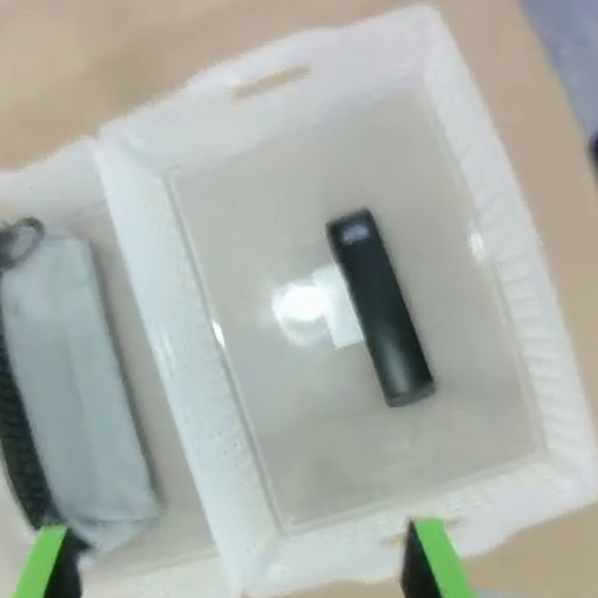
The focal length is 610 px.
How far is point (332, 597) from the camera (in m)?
0.392
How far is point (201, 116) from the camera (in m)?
0.350
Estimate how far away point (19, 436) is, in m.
0.339
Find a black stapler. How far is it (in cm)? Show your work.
Position in the image: (381, 305)
Opposite edges: (346, 216), (413, 400)
Size in the image = √((413 − 346)² + (400 − 216)²) = 196 px
True size ≈ 11.2 cm
Distance = focal length × true size / size in the image = 610 × 11.2 / 196 = 34.9 cm
